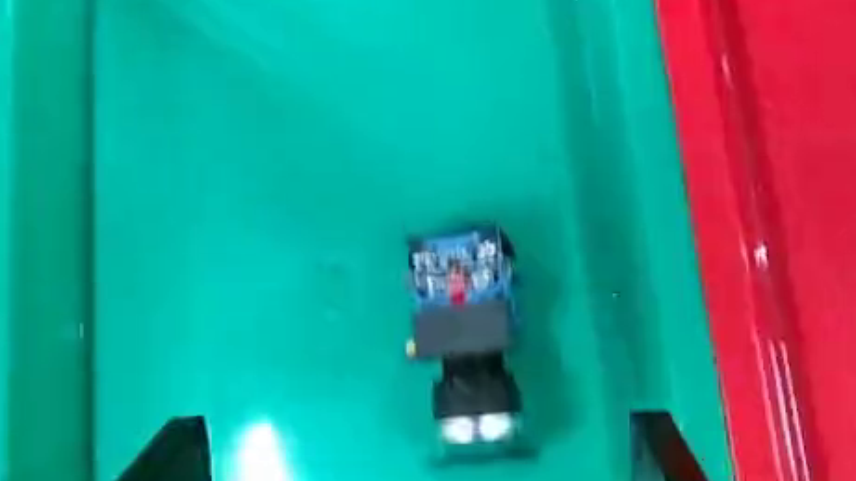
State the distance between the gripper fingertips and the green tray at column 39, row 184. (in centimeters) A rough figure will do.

The straight-line distance between the gripper tips and the green tray at column 39, row 184 is 22cm.

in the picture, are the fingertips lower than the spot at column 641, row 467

No.

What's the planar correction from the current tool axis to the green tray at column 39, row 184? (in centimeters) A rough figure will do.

The sideways and vertical offset from the gripper's axis to the green tray at column 39, row 184 is 16cm left and 3cm up.

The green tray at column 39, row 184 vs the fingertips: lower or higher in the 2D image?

In the 2D image, the green tray at column 39, row 184 appears higher than the fingertips.

